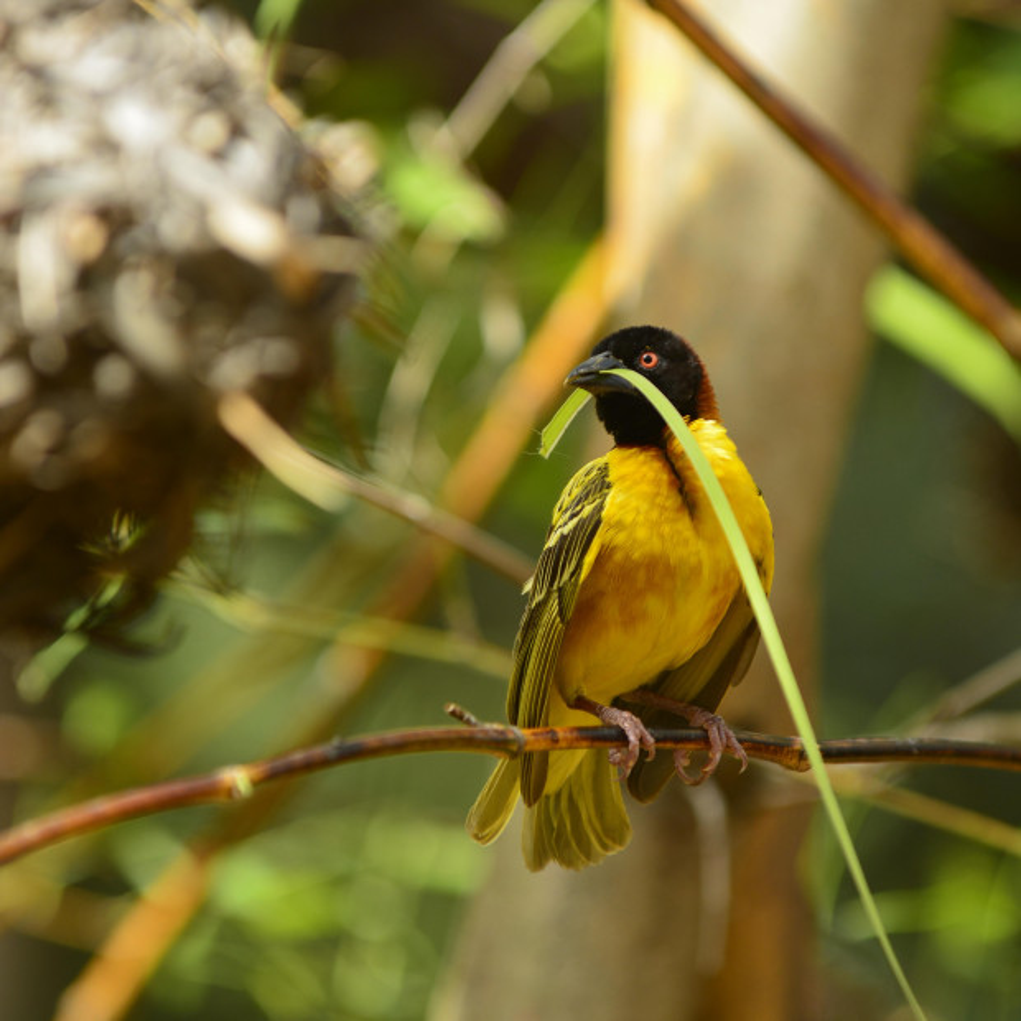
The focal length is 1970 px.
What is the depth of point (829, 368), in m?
0.623
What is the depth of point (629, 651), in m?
0.516
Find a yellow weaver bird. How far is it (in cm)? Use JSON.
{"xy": [631, 608], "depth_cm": 50.0}
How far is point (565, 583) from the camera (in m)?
0.506
